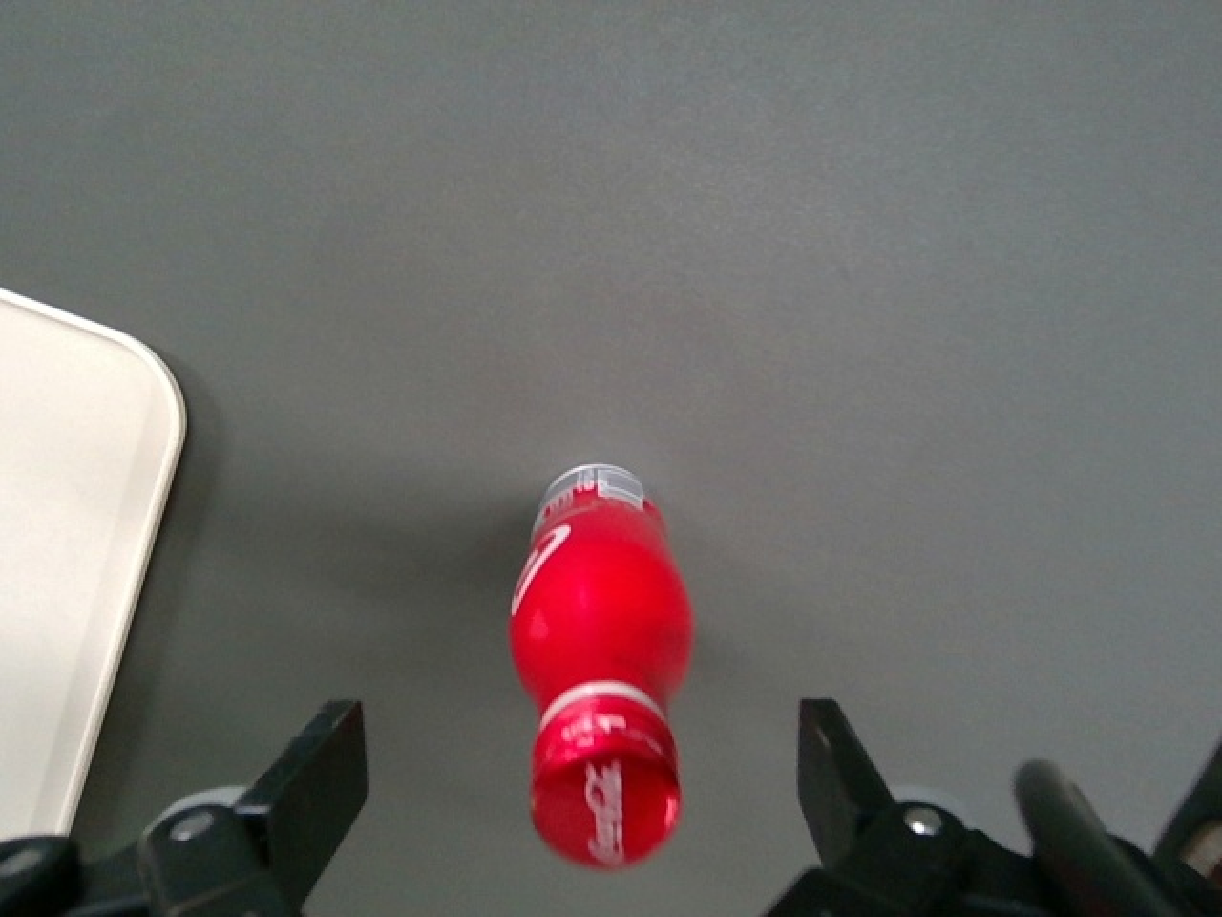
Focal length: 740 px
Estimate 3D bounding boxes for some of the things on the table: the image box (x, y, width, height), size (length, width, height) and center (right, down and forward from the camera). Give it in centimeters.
red plastic bottle: [510, 464, 183, 405], [4.3, 4.2, 18.0], [-0.3, 3.4, 21.7] cm

